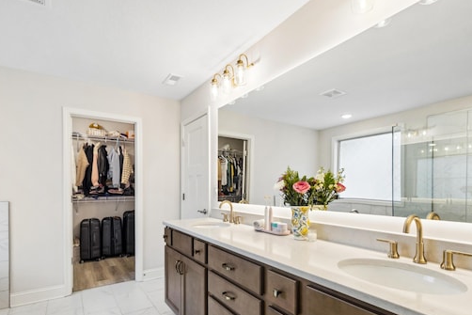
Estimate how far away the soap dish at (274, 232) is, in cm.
183.8
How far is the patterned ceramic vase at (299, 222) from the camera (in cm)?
164.4
